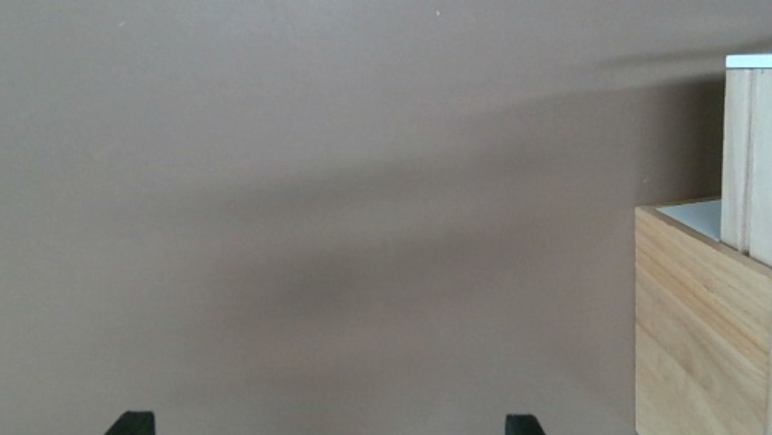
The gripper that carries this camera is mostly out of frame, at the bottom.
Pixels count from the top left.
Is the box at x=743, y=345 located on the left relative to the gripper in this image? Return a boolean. false
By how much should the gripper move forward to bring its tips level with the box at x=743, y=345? 26.1 cm
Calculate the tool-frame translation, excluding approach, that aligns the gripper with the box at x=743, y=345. right 28.3 cm, down 6.5 cm
